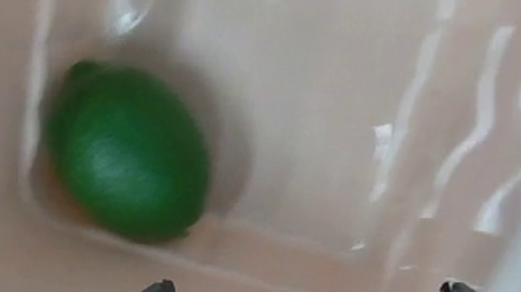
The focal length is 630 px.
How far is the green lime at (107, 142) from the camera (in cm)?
27.7
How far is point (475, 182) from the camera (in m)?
0.329
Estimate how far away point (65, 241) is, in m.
0.295
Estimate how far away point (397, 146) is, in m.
0.324
